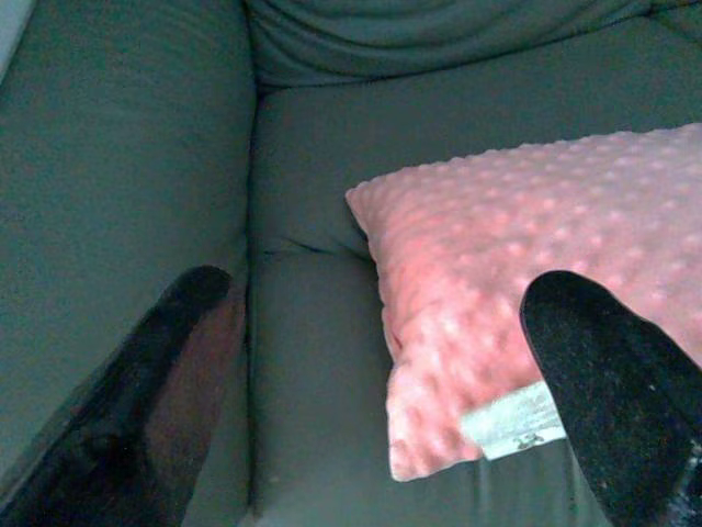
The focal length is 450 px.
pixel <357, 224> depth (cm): 40.3
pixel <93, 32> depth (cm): 36.4
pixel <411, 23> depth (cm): 47.8
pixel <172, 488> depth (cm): 6.7
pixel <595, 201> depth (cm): 26.9
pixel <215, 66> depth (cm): 42.1
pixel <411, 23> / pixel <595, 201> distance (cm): 31.6
